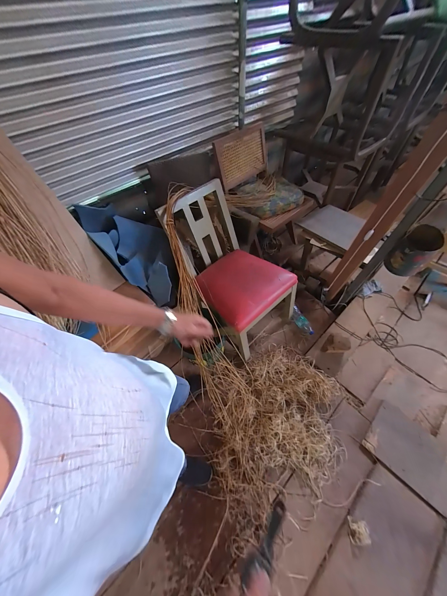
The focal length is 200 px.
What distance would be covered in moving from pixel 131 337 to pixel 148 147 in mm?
1199

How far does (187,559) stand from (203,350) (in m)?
0.871

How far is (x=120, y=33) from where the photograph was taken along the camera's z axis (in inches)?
31.54

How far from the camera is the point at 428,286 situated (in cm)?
150.4

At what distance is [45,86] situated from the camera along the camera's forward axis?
34.72 inches

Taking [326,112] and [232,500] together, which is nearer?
[232,500]

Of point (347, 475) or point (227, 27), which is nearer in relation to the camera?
point (347, 475)

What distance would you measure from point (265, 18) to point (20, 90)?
4.682ft

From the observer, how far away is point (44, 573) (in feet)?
0.572

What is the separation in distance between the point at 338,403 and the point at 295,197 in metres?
1.338

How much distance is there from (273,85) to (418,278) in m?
1.839

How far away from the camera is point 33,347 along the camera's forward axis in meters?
0.203

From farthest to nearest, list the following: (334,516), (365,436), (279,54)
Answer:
(279,54), (365,436), (334,516)

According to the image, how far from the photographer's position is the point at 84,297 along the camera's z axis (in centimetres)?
41.4

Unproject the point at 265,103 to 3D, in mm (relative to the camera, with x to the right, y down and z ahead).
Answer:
(323, -1507, 1574)

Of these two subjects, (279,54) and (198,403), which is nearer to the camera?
(198,403)

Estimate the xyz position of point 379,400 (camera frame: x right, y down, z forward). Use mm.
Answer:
(881, 577, 1145)

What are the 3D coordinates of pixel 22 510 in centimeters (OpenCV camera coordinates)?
(-15.7, 16.6, 15.9)

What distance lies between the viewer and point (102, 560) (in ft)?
0.819

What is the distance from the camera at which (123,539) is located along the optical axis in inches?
11.36

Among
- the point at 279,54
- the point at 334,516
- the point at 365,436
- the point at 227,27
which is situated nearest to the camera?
the point at 334,516

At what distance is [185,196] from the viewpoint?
104.5 cm

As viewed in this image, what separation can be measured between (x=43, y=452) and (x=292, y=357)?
1.254 meters
